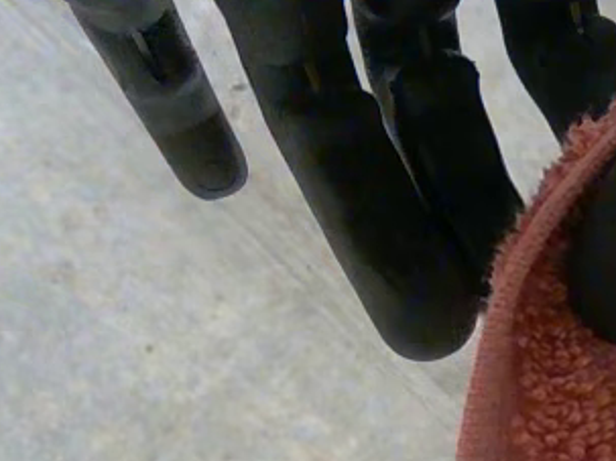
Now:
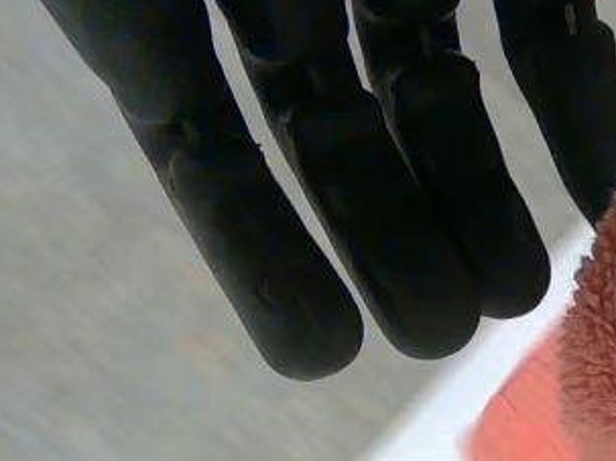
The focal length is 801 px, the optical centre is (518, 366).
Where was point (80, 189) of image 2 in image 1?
out of view
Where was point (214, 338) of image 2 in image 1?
out of view
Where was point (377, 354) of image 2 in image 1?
out of view
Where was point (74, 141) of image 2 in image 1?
out of view
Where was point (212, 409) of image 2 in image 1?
out of view
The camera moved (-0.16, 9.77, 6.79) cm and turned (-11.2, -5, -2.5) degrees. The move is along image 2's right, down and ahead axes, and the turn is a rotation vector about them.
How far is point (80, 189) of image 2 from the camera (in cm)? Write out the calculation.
In image 1: out of view, so can't triangulate
Depth ≈ 57.2 cm
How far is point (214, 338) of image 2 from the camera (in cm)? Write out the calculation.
In image 1: out of view, so can't triangulate
Depth ≈ 61.3 cm
